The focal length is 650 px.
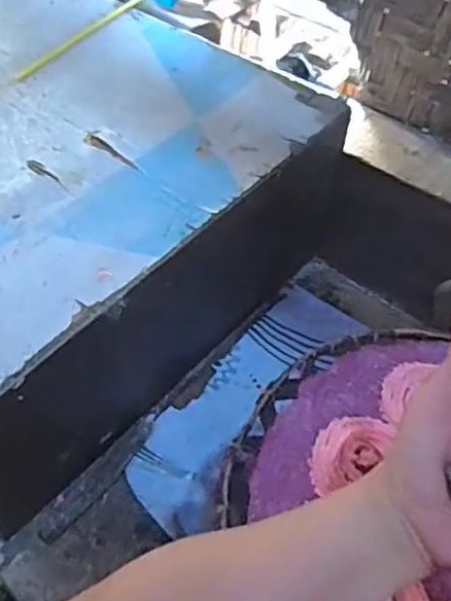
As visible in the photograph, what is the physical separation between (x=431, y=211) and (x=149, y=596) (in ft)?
1.886

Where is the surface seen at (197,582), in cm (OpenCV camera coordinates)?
(-1.7, 14.5, 34.7)

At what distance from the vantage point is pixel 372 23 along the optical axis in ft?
2.897

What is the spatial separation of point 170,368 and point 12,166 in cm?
28.4

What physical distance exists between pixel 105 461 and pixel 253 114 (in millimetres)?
400

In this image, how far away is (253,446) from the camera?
488mm

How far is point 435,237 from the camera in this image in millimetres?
794

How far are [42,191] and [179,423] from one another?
0.298 meters

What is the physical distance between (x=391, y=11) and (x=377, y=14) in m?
0.023

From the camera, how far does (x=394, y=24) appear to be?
86.3cm

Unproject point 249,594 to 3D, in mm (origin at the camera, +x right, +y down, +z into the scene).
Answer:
(10, 149, 346)

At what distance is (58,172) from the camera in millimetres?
634

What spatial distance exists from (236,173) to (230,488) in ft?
1.011

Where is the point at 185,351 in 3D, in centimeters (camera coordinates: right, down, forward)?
(-4.9, 5.7, 75.1)

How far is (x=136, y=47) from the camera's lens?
2.547 ft

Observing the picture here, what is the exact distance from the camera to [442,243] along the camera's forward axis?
0.793 metres

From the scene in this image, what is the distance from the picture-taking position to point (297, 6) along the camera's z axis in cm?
108.1

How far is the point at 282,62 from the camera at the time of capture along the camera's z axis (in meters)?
1.035
